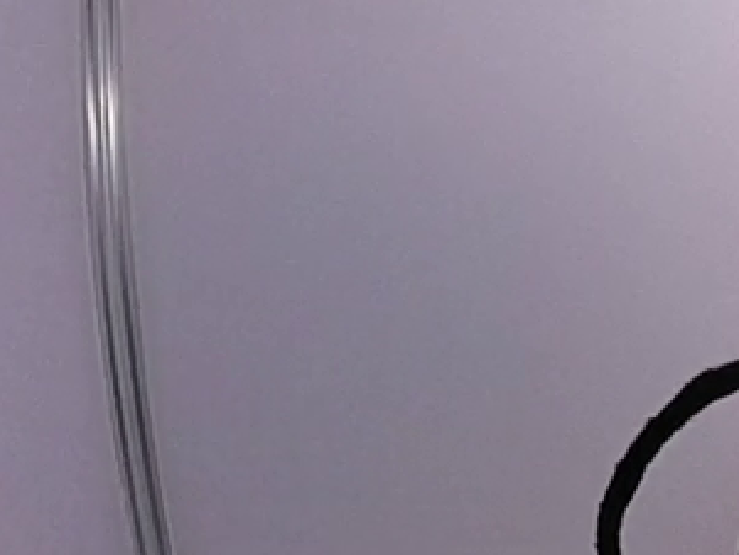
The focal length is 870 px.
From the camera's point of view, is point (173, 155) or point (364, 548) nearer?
point (364, 548)

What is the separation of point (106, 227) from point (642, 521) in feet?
1.89

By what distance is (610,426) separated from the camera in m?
0.63

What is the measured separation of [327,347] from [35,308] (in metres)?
0.28

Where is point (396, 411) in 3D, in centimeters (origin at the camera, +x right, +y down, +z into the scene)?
(2.2, 11.2, 72.5)

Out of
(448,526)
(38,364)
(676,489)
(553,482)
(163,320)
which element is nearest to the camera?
(676,489)

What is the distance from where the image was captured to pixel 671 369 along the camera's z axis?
609 millimetres

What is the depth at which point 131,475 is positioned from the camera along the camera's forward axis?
86.0 centimetres

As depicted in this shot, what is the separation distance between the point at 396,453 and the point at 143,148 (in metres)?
0.39

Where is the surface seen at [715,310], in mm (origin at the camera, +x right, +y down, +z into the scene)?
(248, 21, 589)

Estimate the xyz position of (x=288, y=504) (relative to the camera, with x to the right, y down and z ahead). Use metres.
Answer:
(-0.078, 0.209, 0.788)

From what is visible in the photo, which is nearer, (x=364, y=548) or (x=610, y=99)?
(x=610, y=99)

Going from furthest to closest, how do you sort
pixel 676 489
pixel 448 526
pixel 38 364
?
pixel 38 364 > pixel 448 526 > pixel 676 489

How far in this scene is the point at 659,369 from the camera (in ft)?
2.01

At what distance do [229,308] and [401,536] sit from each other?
0.26 meters

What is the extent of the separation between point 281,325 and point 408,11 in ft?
0.97

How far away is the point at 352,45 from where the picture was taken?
721mm

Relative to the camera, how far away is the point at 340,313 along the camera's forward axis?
0.74 metres

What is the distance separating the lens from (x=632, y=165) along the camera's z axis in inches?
24.15

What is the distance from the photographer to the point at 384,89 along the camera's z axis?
70.8 cm

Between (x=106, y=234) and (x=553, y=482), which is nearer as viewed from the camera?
(x=553, y=482)

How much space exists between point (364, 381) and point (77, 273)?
1.034 feet

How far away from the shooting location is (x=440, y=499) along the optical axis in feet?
2.33
